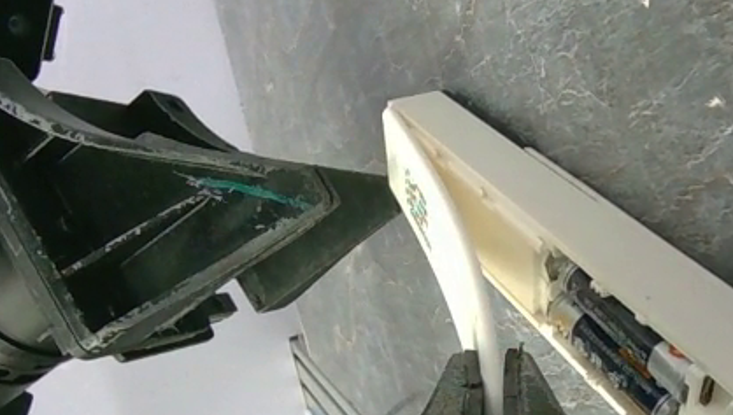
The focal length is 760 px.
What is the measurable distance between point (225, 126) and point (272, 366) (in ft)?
0.761

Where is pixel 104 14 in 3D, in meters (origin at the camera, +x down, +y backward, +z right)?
(-0.153, -0.674, -0.205)

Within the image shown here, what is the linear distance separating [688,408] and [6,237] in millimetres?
204

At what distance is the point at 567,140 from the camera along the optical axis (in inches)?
7.24

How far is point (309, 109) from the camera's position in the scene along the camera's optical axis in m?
0.425

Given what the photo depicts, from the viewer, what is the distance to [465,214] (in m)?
0.197

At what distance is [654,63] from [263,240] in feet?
0.415

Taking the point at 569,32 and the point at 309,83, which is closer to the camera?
the point at 569,32

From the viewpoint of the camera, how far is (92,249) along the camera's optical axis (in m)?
0.246

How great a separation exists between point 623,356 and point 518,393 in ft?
0.121

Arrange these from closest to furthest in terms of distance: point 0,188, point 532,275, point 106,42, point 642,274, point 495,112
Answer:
point 642,274 → point 532,275 → point 495,112 → point 0,188 → point 106,42

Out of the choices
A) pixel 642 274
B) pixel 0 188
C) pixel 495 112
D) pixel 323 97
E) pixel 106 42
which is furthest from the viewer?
pixel 106 42

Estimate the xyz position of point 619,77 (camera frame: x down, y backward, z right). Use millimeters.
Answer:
(-28, -159, 54)

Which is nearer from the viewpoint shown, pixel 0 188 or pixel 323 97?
pixel 0 188

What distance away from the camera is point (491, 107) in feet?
0.718

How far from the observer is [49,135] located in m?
0.247

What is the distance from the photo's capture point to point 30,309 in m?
0.278

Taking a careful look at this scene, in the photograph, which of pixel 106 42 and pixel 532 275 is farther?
pixel 106 42

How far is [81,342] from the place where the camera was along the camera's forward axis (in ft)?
0.764

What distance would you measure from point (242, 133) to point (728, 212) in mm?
598

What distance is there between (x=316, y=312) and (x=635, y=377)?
45.1 centimetres

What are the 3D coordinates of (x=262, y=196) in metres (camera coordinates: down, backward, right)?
(-0.002, -0.231, -0.029)

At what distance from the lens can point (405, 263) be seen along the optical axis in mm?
335
